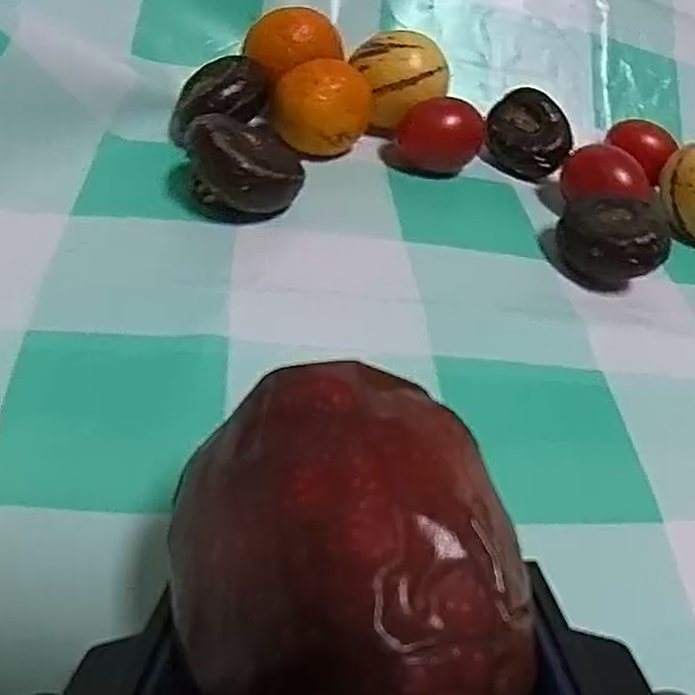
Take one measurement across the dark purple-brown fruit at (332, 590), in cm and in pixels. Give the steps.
Real span ≈ 4.9 cm
Opposite edges: (179, 637), (515, 536)
Span in pixels = sqrt((515 - 179)^2 + (637 - 536)^2) = 351 px
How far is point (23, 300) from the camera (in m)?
0.178
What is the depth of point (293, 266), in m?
0.212
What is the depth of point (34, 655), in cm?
11.7
